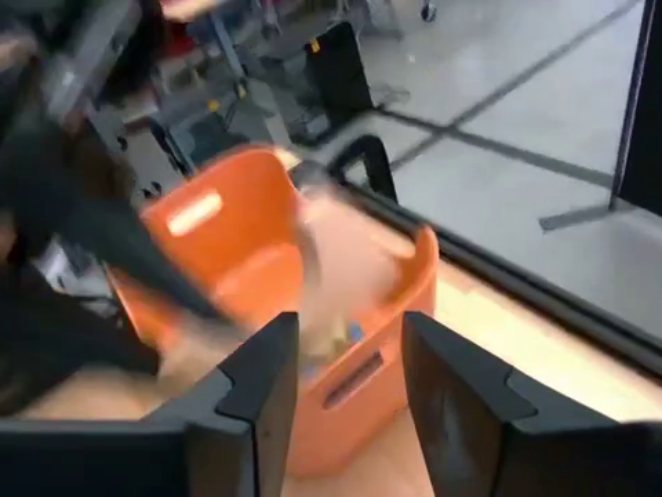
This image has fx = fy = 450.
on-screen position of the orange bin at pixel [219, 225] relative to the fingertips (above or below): above
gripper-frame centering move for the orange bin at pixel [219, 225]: 10.5 cm left; 8.7 cm down
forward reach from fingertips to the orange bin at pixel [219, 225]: 35.8 cm
